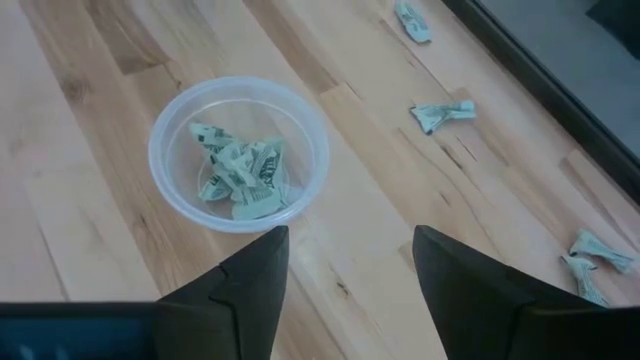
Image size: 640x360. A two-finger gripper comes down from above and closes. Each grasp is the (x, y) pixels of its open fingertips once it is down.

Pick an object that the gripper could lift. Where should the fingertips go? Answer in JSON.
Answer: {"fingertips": [[563, 282], [598, 274]]}

